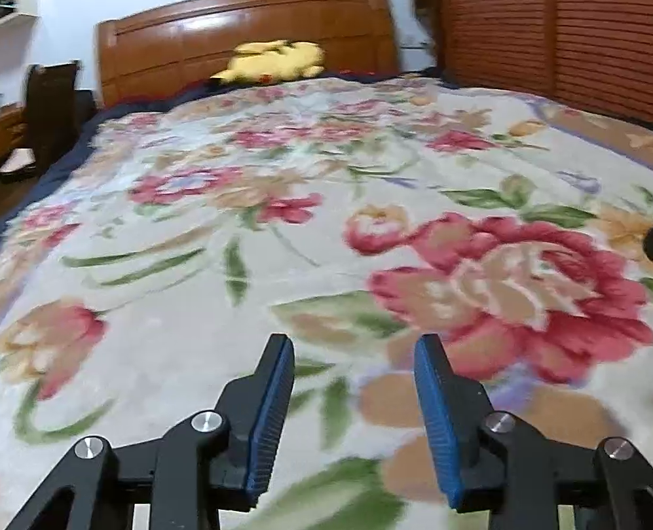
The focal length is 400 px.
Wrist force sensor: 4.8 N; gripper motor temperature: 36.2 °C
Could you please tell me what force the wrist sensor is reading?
4.8 N
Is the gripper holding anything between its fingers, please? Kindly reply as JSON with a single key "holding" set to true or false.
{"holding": false}
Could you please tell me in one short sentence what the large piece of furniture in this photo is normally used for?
It is normally used for sleeping or resting.
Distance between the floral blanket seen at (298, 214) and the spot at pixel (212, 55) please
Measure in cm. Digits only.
149.5
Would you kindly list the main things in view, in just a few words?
Bed, floral cover, wooden headboard, yellow plush toy, gripper fingers.
